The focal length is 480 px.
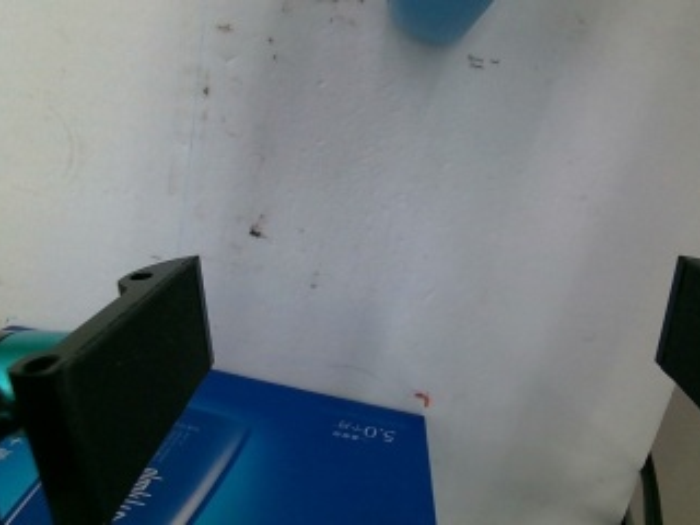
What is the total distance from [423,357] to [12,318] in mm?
237

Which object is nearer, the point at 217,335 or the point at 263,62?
the point at 263,62

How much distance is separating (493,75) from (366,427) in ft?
0.64

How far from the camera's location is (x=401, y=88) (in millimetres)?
240

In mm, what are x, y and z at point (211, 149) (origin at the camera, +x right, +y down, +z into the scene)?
(-72, -59, 256)

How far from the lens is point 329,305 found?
0.27 meters

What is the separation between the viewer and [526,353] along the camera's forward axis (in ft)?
0.88

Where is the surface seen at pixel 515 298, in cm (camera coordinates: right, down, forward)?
(9.3, 2.0, 26.1)

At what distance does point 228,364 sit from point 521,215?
18.7 cm

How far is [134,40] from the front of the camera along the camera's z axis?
0.807 ft

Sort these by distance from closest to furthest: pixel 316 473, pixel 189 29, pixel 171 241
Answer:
pixel 316 473
pixel 189 29
pixel 171 241

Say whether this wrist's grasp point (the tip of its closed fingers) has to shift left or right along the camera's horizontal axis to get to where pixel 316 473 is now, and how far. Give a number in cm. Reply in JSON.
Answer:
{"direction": "left", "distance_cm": 3.4}

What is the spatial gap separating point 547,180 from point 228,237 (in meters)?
0.17

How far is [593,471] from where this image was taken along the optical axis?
0.28 meters

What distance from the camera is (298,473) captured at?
0.697 feet

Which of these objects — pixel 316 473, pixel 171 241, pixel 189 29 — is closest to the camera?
pixel 316 473

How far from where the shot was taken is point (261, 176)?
0.842ft

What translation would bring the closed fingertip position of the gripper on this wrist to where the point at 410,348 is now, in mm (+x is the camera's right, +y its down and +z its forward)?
(16, 42, 161)

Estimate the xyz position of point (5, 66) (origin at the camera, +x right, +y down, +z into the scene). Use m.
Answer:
(-0.173, -0.099, 0.255)

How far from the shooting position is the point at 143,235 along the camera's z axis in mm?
270

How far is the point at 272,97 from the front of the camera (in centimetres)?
24.7

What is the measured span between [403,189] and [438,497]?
7.67 inches

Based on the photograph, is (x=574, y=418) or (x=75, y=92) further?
(x=574, y=418)

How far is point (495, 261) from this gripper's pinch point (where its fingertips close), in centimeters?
15.7

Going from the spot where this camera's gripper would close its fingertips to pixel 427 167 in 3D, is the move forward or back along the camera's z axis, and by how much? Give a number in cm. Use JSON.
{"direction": "forward", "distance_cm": 13.6}

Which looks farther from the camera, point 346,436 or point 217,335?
point 217,335

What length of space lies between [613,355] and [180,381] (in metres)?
0.26
